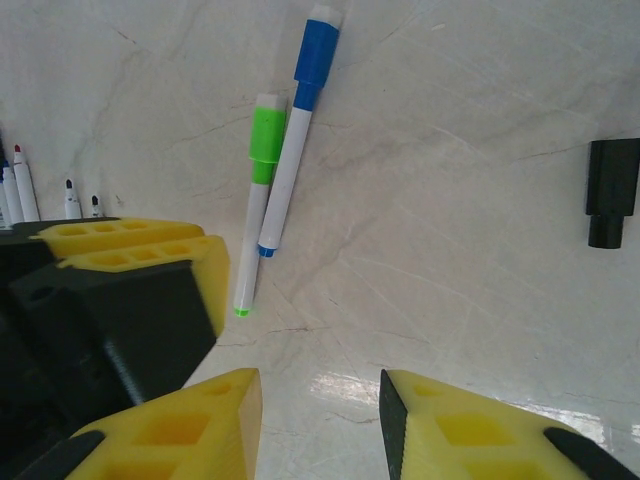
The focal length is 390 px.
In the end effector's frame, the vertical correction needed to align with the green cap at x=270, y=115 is 0.045 meters up.
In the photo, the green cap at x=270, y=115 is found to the left of the gripper.
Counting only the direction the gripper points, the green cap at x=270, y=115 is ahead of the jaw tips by 0.117 meters.
